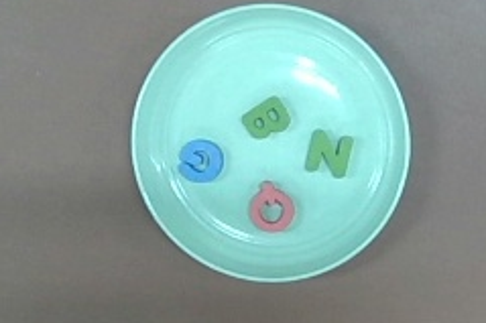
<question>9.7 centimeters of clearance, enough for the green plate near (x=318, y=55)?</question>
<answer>No</answer>
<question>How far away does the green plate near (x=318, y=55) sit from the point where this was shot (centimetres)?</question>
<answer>About 57.0 centimeters</answer>
